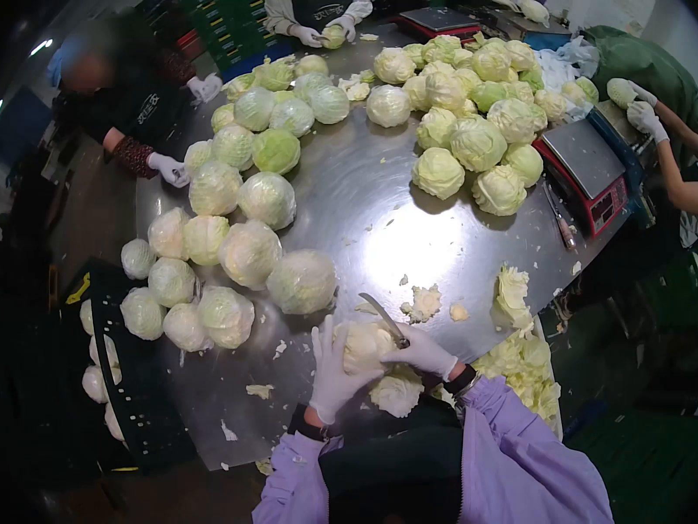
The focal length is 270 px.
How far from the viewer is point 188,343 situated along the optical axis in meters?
0.528

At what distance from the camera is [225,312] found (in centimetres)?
49.9

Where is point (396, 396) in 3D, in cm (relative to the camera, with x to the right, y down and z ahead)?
(9.4, 27.3, 49.0)

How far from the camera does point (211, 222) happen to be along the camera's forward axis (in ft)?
1.886

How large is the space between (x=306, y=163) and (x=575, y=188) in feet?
2.459

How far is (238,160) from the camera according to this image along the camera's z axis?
2.103 feet

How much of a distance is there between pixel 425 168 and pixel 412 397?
474 mm

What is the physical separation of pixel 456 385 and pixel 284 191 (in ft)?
1.707

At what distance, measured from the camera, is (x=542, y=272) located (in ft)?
1.729

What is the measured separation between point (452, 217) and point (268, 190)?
1.403 ft

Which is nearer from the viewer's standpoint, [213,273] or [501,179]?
[501,179]

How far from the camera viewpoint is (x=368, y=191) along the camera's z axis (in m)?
0.652

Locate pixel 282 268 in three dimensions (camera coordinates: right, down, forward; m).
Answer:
(-0.123, 0.013, 0.490)

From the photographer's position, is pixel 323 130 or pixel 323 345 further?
pixel 323 130

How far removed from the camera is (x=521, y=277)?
0.518 metres

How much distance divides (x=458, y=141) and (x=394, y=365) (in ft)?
1.597

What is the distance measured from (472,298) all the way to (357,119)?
0.591 meters

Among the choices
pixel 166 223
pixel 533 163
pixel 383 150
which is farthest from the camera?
pixel 383 150

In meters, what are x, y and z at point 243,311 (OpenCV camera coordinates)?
(-0.225, 0.104, 0.532)

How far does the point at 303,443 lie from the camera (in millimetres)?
350

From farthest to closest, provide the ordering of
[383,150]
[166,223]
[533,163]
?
[383,150], [166,223], [533,163]

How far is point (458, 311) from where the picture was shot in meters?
0.535

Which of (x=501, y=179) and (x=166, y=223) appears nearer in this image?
(x=501, y=179)
